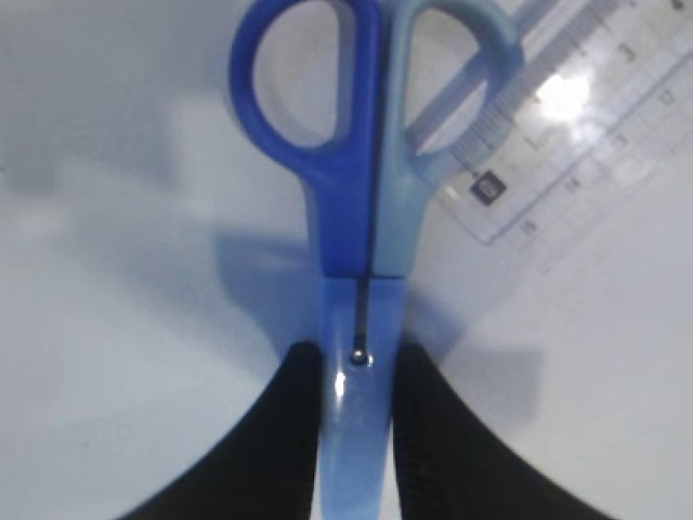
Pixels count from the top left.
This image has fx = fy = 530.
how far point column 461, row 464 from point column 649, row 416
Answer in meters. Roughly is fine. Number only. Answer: 0.08
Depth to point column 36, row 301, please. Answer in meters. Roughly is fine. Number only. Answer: 0.11
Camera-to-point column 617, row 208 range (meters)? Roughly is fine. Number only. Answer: 0.11
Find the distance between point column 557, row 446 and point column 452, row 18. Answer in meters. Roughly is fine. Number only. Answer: 0.10
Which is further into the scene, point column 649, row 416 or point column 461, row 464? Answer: point column 649, row 416
